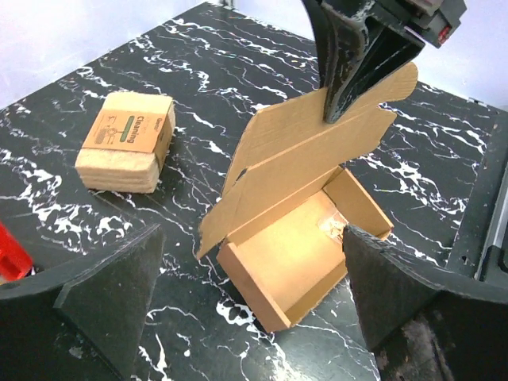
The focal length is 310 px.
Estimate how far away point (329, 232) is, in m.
0.383
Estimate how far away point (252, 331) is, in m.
0.332
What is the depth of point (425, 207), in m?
0.435
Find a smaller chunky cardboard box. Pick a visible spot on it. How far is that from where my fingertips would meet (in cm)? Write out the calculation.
Where the fingertips would meet: at (251, 233), depth ≈ 14.9 cm
Smaller chunky cardboard box: at (286, 180), depth ≈ 28.4 cm
Forward = object depth − fingertip depth = 28.4 − 14.9 = 13.5 cm
Right of the fingertips ≈ 3.1 cm
Down from the fingertips ≈ -3.1 cm
Total distance = √(forward² + right² + down²) = √(13.5² + 3.1² + (-3.1)²) = 14.2 cm
